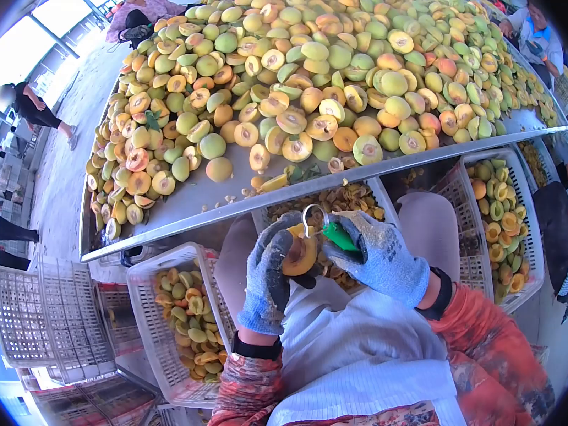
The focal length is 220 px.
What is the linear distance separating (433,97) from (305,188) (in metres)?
0.410

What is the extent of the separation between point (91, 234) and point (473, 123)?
1.234 m

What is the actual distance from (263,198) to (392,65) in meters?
0.452

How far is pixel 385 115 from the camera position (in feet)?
1.345

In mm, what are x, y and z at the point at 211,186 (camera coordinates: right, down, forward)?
(-171, -64, 495)

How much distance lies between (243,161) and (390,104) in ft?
1.185

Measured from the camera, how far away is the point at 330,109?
413mm

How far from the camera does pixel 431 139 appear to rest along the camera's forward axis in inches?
15.10

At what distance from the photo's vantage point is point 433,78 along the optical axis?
1.298 feet

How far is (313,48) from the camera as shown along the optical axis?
1.292ft

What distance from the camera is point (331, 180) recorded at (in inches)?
15.15

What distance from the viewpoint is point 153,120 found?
475 millimetres

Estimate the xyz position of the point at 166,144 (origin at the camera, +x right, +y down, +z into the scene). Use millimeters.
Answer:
(-326, -194, 524)

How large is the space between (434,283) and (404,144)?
310mm

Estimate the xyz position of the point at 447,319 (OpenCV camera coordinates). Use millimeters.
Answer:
(204, 130, 189)

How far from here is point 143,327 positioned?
0.580 m

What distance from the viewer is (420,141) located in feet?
1.275
